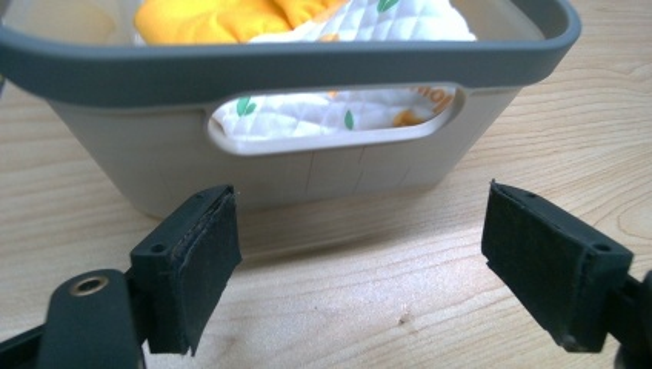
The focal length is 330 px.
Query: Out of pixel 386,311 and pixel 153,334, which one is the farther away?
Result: pixel 386,311
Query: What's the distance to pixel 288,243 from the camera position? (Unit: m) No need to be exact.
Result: about 0.15 m
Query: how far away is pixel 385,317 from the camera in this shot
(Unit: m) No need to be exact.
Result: about 0.14 m
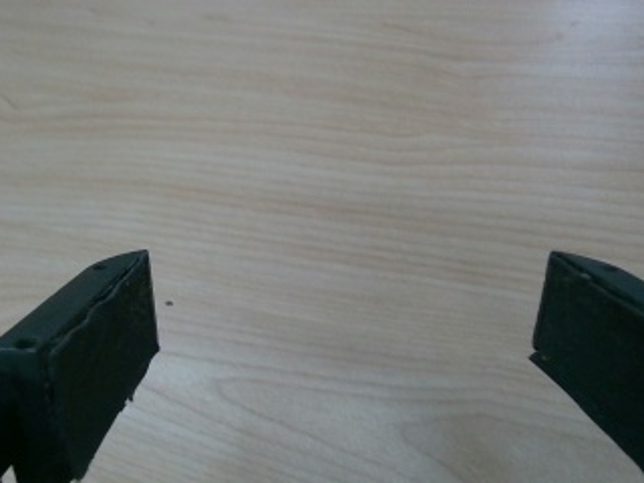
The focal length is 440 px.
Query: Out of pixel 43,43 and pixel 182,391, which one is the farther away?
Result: pixel 43,43
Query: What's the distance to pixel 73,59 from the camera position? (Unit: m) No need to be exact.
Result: about 0.26 m
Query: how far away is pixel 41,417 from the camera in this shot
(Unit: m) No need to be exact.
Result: about 0.06 m
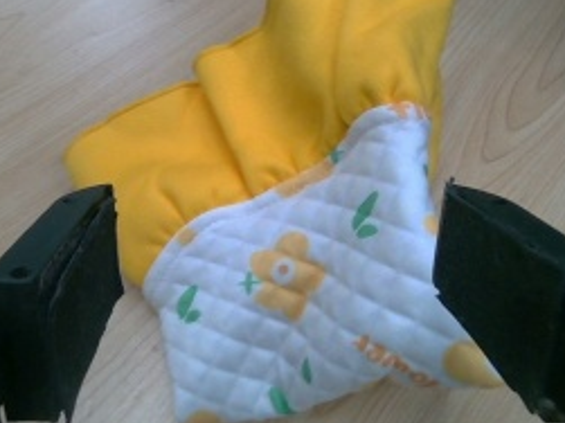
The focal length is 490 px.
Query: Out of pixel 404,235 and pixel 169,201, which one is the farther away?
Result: pixel 169,201
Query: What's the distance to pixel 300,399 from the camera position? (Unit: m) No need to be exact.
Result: about 0.17 m
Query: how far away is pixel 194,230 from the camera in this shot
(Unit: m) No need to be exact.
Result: about 0.19 m
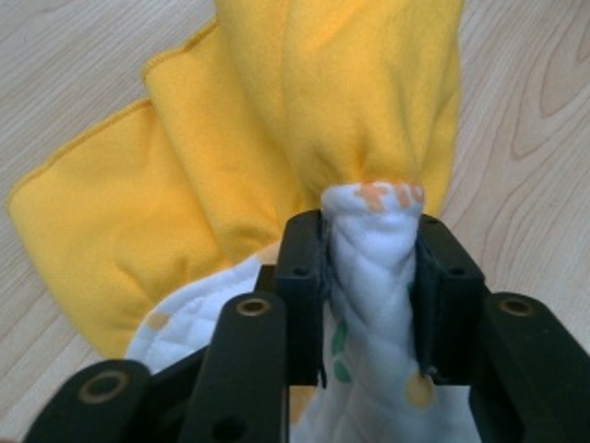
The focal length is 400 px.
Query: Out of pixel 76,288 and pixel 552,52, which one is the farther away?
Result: pixel 552,52
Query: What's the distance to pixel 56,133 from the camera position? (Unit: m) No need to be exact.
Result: about 0.18 m
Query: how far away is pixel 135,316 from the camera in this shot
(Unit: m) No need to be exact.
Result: about 0.14 m
